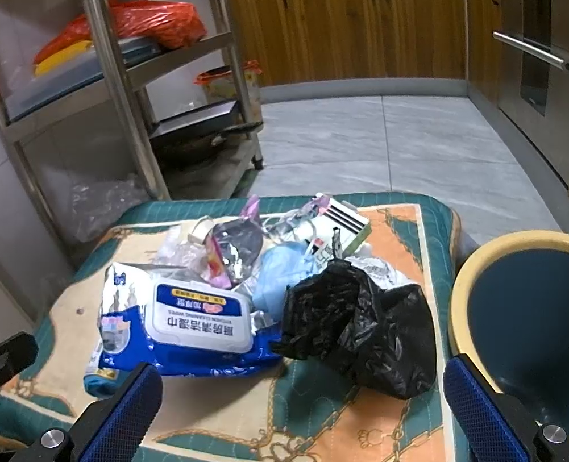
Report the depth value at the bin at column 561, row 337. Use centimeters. 33.4 cm.
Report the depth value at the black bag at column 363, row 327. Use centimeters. 21.0 cm.
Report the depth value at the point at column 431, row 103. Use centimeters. 145.0 cm.
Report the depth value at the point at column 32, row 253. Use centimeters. 64.5 cm.
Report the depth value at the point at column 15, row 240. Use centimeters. 60.0 cm.
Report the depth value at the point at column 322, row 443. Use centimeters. 22.4 cm.
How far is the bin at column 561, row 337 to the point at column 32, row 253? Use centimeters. 99.1 cm.
